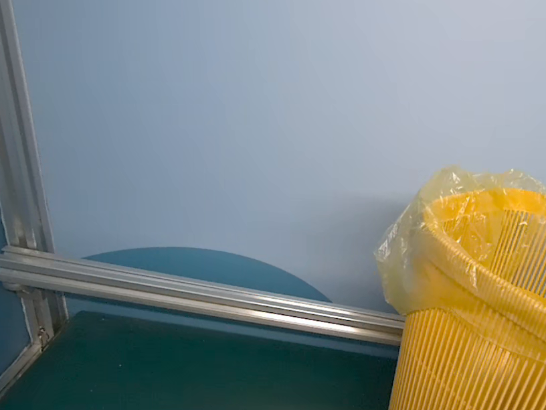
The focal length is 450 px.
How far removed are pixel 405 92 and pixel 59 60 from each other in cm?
33.9

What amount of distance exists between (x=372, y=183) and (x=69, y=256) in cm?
35.8

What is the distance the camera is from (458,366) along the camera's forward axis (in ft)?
0.98

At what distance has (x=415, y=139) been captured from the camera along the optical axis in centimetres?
51.6

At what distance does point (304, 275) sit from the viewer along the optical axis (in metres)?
0.60

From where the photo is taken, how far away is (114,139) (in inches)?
22.99

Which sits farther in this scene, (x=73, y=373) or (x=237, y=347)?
(x=237, y=347)

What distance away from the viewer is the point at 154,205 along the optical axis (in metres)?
0.61

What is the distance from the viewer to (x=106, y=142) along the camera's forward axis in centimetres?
58.6

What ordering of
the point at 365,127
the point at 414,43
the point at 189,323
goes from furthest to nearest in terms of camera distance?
the point at 189,323 > the point at 365,127 > the point at 414,43

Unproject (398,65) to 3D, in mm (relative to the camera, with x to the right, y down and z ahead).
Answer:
(133, -135, 493)

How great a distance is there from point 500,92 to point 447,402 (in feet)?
1.08

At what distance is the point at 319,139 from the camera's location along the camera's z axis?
539 millimetres

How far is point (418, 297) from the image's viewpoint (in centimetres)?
32.5

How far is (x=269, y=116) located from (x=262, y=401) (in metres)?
0.30

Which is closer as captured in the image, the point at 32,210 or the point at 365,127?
the point at 365,127

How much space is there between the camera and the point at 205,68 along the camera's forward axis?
533 millimetres

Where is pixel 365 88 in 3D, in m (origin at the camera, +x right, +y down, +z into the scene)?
(0.101, -0.114, 0.508)

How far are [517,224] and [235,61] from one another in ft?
1.06

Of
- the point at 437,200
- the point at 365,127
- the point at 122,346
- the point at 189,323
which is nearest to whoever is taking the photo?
the point at 437,200

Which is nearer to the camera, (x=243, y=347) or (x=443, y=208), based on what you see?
(x=443, y=208)

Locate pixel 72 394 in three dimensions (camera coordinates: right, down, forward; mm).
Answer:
(-207, 193, 540)

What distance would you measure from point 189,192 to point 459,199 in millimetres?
333
